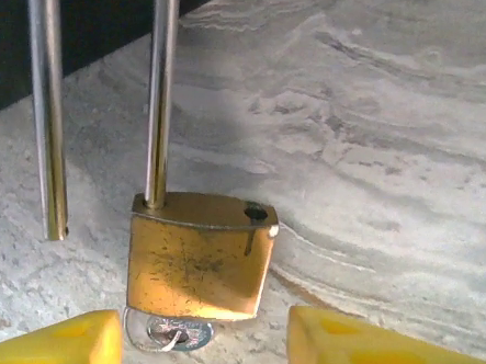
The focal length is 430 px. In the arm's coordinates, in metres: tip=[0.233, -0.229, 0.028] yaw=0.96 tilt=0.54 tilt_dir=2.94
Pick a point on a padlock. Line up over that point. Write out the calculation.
Padlock: pixel (201, 247)
Going straight down, the gripper lands at: (201, 332)
Gap right in the picture ≈ 0.002 m
Gap up in the picture ≈ 0.020 m
Picture right, in the arm's axes = (cos(yaw), sin(yaw)) = (cos(0.96), sin(0.96)) = (0.574, 0.819)
Picture up, in the arm's axes = (-sin(yaw), cos(yaw)) = (-0.819, 0.574)
Move = gap right * picture right + gap up * picture up = 0.002 * (0.574, 0.819) + 0.020 * (-0.819, 0.574) = (-0.015, 0.013) m
Target = tip + move = (0.233, -0.229) + (-0.015, 0.013) = (0.218, -0.216) m
Distance to move = sqrt((-0.015)^2 + 0.013^2) = 0.01985 m
Lined up already (within 0.02 m)? 0.01985 < 0.02, so yes
